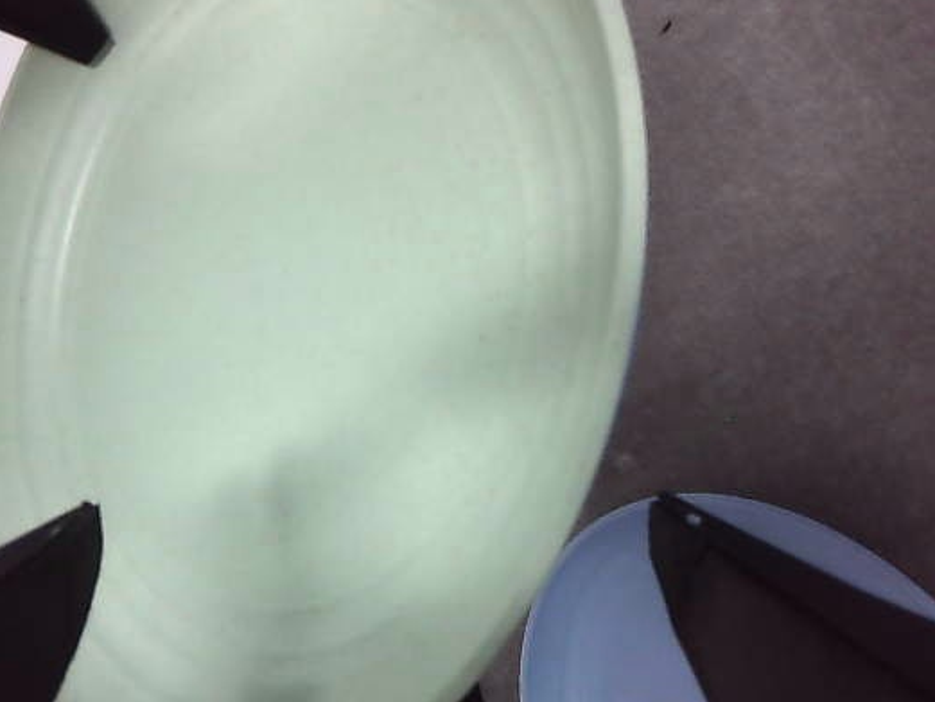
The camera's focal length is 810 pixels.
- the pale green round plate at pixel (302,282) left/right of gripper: Left
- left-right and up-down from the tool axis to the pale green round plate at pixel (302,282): 1.8 centimeters left and 2.3 centimeters up
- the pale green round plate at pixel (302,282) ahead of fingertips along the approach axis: 7.3 centimeters
